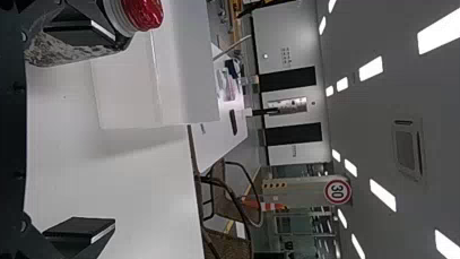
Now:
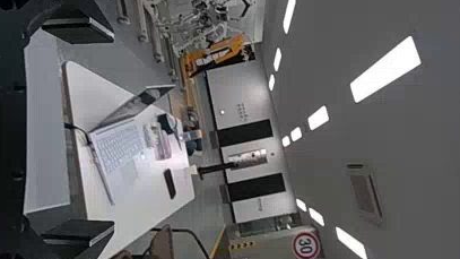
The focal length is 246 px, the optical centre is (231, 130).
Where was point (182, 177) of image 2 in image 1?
[240, 117]
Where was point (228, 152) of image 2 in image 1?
[268, 97]
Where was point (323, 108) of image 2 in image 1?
[379, 58]
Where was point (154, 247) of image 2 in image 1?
[214, 172]
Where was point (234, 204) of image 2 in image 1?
[269, 148]
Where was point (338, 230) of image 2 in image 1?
[371, 182]
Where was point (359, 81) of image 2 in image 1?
[429, 31]
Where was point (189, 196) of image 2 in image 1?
[244, 135]
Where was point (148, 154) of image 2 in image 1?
[220, 95]
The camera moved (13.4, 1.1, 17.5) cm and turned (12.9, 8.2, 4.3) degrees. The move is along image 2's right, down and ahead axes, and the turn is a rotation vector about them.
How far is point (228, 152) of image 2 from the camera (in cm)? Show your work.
In image 1: (268, 97)
Lens distortion: small
Without the rotation = (268, 97) rotated by (-12.9, -8.2, -4.3) degrees = (232, 151)
Disparity in x = 232 - 228 = 4 px, too small to triangulate
Estimated depth ≈ 807.5 cm
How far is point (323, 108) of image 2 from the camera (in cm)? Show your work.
In image 1: (379, 58)
Lens distortion: small
Without the rotation = (379, 58) rotated by (-12.9, -8.2, -4.3) degrees = (327, 110)
Disparity in x = 327 - 323 = 4 px, too small to triangulate
Estimated depth ≈ 437.7 cm
